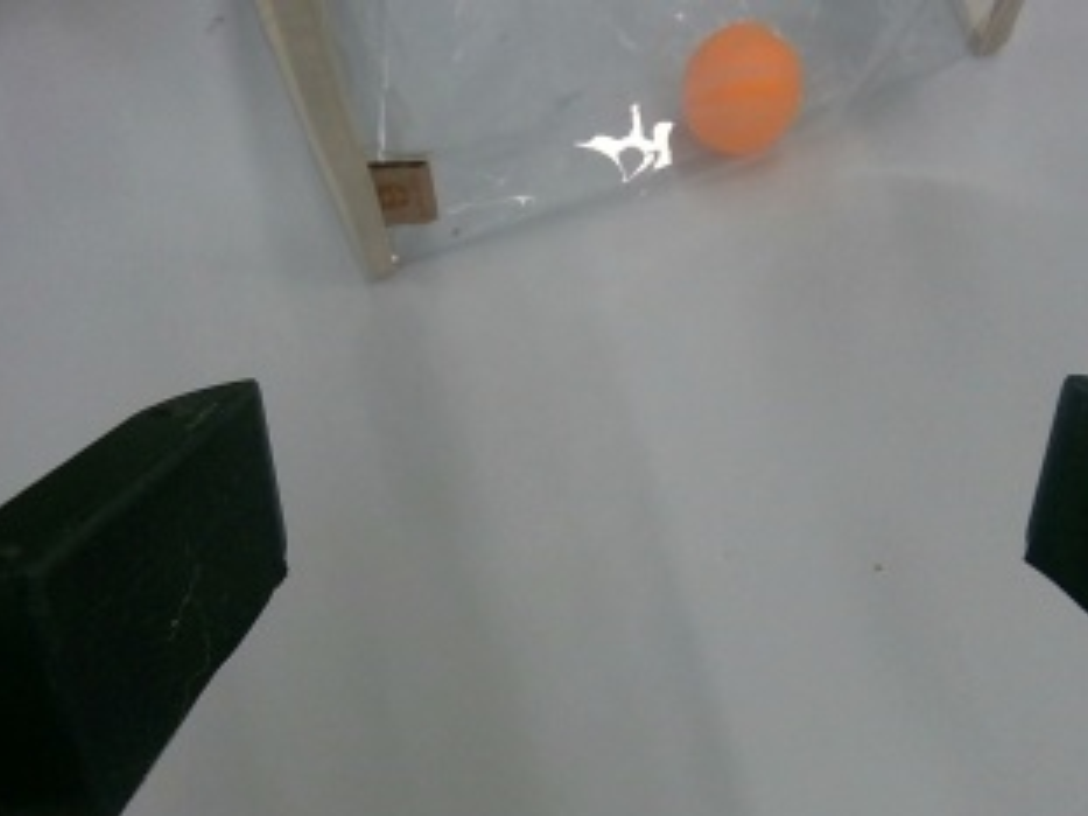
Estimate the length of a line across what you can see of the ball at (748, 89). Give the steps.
Actual size ≈ 4.3 cm
Endpoints: (683, 89), (802, 89)
Apparent size = 802 − 683 = 119 px
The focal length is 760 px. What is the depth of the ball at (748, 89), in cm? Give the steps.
Depth = focal length × actual size ÷ apparent size = 760 × 4.3 ÷ 119 = 27.5 cm
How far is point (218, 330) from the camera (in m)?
0.28
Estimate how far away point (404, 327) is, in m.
0.27
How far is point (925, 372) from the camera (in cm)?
26.9
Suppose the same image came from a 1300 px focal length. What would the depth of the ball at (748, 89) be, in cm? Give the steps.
Depth = focal length × actual size ÷ apparent size = 1300 × 4.3 ÷ 119 = 47.0 cm
